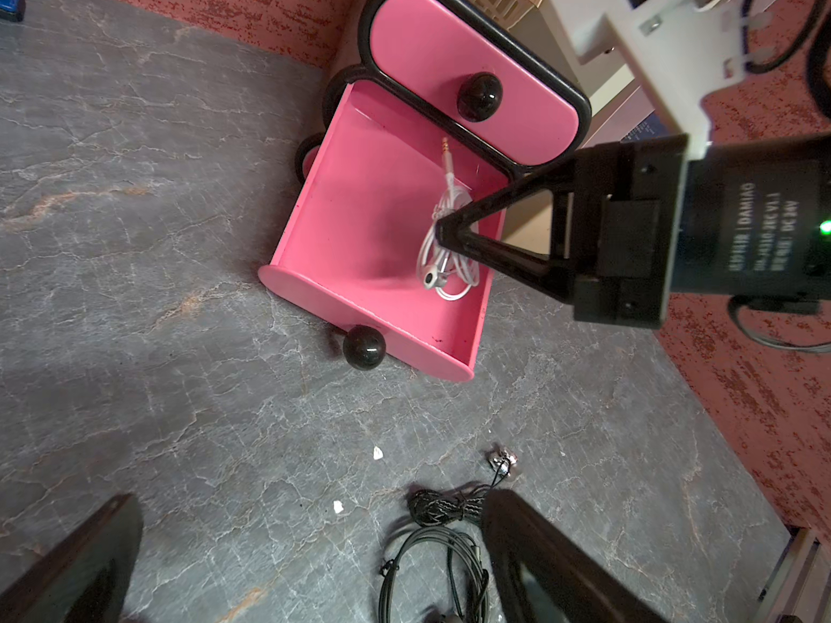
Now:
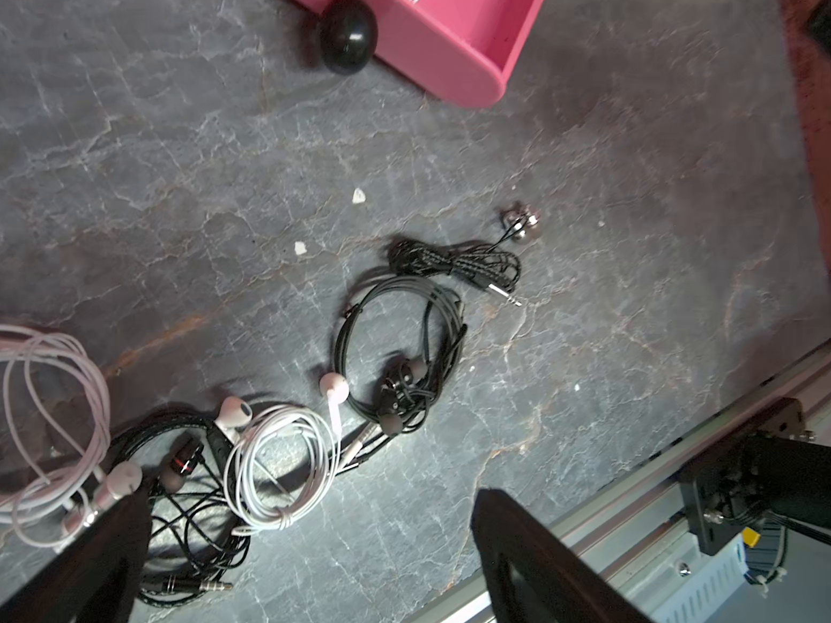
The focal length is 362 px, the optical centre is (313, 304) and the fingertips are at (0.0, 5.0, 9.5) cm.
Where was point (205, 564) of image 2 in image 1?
out of view
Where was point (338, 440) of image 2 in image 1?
out of view
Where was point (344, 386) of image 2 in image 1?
out of view
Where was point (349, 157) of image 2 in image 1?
[367, 421]
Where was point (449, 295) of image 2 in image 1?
[464, 540]
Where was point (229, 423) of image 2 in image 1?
out of view
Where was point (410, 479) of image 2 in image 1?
out of view
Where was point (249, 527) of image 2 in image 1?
out of view
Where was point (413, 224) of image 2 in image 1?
[422, 473]
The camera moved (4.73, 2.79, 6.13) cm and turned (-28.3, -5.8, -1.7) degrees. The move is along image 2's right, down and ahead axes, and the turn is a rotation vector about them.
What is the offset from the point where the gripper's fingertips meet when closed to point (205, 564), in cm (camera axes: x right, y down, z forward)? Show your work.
Same point in image 1: out of view, so can't triangulate
Depth by eye ≈ 15.8 cm
Right of the camera ≈ -4.7 cm
Down from the camera ≈ 10.7 cm
From the fingertips = (right, down, depth) - fingertips = (-4.7, 10.7, 15.8) - (0.0, 5.0, 9.5) = (-4.7, 5.7, 6.3) cm
Between the fingers? no
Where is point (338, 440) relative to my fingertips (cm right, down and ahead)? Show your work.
Same point in image 1: out of view, so can't triangulate
Depth by eye ≈ 18.7 cm
Right of the camera ≈ 1.3 cm
Down from the camera ≈ 6.6 cm
From the fingertips = (right, down, depth) - fingertips = (1.3, 6.6, 18.7) - (0.0, 5.0, 9.5) = (1.3, 1.6, 9.2) cm
Between the fingers? no
